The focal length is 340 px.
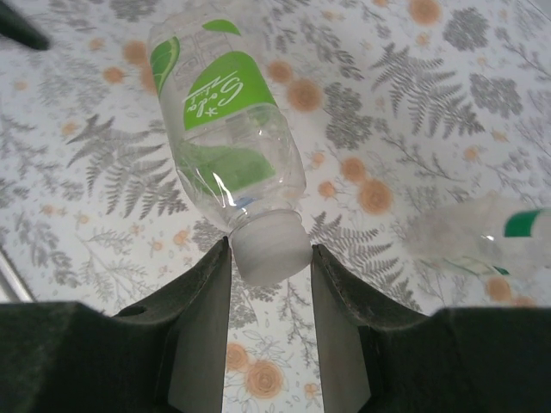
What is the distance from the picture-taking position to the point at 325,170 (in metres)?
0.396

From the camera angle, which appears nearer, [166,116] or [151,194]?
[166,116]

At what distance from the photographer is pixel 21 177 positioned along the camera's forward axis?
38.1cm

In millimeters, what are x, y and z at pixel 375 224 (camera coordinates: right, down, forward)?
(114, 22, 390)

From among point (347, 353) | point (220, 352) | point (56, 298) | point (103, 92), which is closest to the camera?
point (347, 353)

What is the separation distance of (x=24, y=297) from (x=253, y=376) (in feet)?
0.863

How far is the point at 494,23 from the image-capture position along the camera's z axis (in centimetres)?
42.8

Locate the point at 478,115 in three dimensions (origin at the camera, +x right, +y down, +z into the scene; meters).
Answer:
(0.247, -0.110, 0.412)

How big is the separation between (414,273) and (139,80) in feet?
1.291

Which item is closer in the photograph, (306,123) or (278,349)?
(278,349)

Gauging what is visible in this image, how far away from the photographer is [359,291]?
0.090 meters

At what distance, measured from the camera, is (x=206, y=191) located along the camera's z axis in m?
0.146

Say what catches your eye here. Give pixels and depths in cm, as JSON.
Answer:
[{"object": "bottle", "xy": [225, 129], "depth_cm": 14.5}]

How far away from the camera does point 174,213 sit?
38.3 cm

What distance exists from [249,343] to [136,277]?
0.144 meters

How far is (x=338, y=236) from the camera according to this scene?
387mm

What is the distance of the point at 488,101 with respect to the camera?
415mm

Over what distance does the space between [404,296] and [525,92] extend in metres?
0.297
